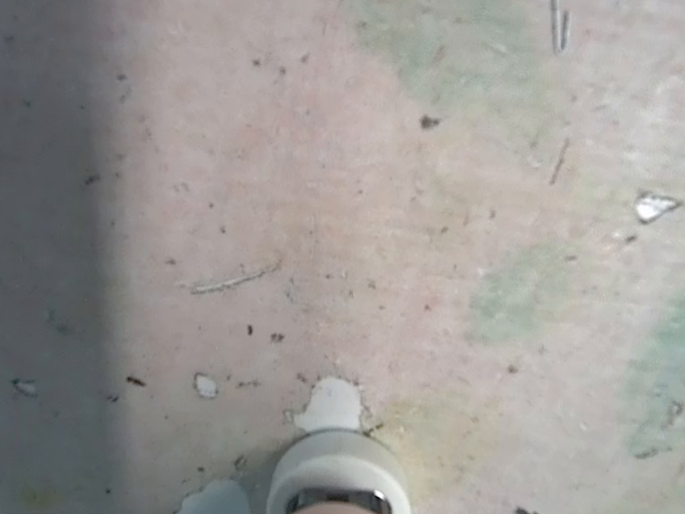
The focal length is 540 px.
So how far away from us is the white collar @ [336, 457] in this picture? Looks like 9.8 cm.
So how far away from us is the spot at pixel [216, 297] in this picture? Looks like 9.7 cm.
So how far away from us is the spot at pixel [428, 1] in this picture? Looks like 8.1 cm.
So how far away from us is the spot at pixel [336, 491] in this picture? Looks like 9.5 cm.
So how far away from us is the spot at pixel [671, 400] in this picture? Looks like 9.9 cm.
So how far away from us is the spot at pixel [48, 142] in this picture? Looks like 8.9 cm.
